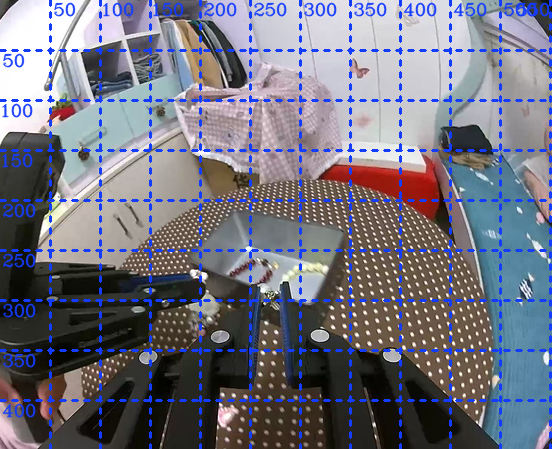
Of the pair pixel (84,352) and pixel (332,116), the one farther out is pixel (332,116).
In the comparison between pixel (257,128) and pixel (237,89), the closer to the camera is pixel (257,128).
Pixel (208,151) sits 99.7 centimetres from the camera.
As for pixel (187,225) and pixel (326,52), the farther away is pixel (326,52).
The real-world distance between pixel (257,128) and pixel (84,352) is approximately 87.9 centimetres.
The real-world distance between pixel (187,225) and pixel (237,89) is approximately 104.3 centimetres.
